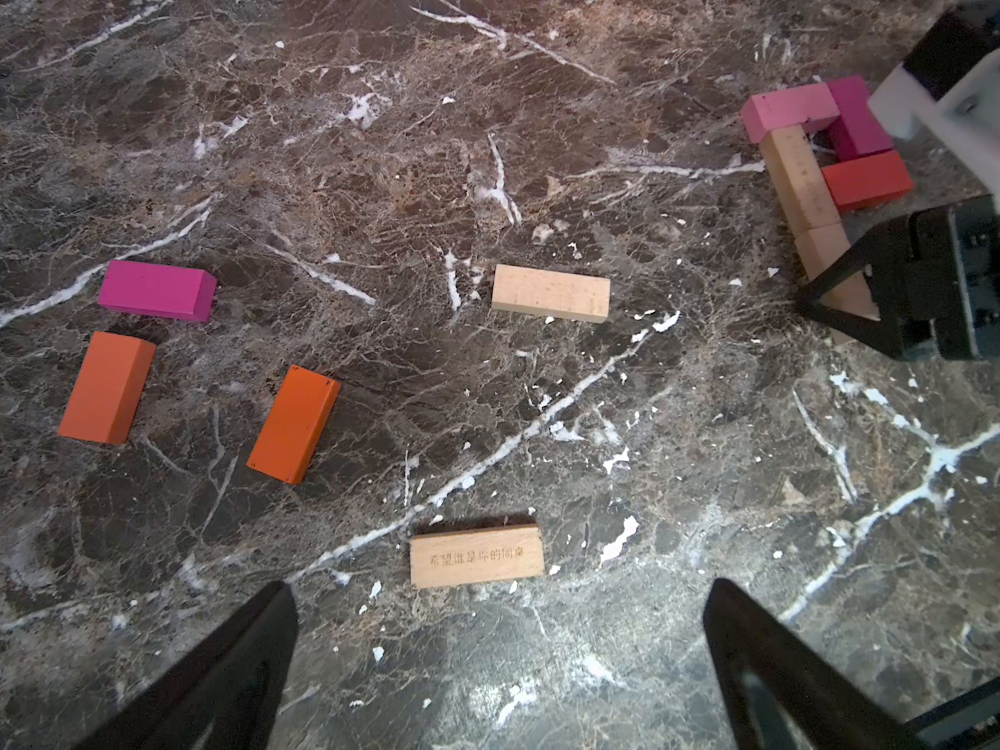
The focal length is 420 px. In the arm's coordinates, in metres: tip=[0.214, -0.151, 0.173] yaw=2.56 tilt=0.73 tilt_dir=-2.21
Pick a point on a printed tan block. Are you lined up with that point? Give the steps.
Printed tan block: at (476, 556)
Spot straight below the gripper: (482, 530)
Error right in the image ≈ -0.003 m
Error up in the image ≈ -0.013 m
Image right, in the arm's axes = (cos(yaw), sin(yaw)) = (cos(2.56), sin(2.56)) = (-0.836, 0.549)
Image up, in the arm's axes = (-sin(yaw), cos(yaw)) = (-0.549, -0.836)
Move = error right * image right + error up * image up = -0.003 * (-0.836, 0.549) + (-0.013) * (-0.549, -0.836) = (0.010, 0.009) m
Target = tip + move = (0.214, -0.151) + (0.010, 0.009) = (0.224, -0.142) m
Length of the move = sqrt(0.010^2 + 0.009^2) = 0.013 m
Lined up (within 0.02 m)? 0.013 < 0.02, so yes
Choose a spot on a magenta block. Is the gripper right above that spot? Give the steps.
Magenta block: at (157, 290)
Spot straight below the gripper: (482, 530)
Error right in the image ≈ -0.204 m
Error up in the image ≈ 0.135 m
Image right, in the arm's axes = (cos(yaw), sin(yaw)) = (cos(2.56), sin(2.56)) = (-0.836, 0.549)
Image up, in the arm's axes = (-sin(yaw), cos(yaw)) = (-0.549, -0.836)
Move = error right * image right + error up * image up = -0.204 * (-0.836, 0.549) + 0.135 * (-0.549, -0.836) = (0.096, -0.225) m
Target = tip + move = (0.214, -0.151) + (0.096, -0.225) = (0.310, -0.376) m
Length of the move = sqrt(0.096^2 + (-0.225)^2) = 0.245 m
Lined up (within 0.02 m)? 0.245 >= 0.02, so no
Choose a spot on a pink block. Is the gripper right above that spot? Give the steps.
Pink block: at (789, 111)
Spot straight below the gripper: (482, 530)
Error right in the image ≈ 0.222 m
Error up in the image ≈ 0.267 m
Image right, in the arm's axes = (cos(yaw), sin(yaw)) = (cos(2.56), sin(2.56)) = (-0.836, 0.549)
Image up, in the arm's axes = (-sin(yaw), cos(yaw)) = (-0.549, -0.836)
Move = error right * image right + error up * image up = 0.222 * (-0.836, 0.549) + 0.267 * (-0.549, -0.836) = (-0.332, -0.101) m
Target = tip + move = (0.214, -0.151) + (-0.332, -0.101) = (-0.118, -0.252) m
Length of the move = sqrt((-0.332)^2 + (-0.101)^2) = 0.347 m
Lined up (within 0.02 m)? 0.347 >= 0.02, so no
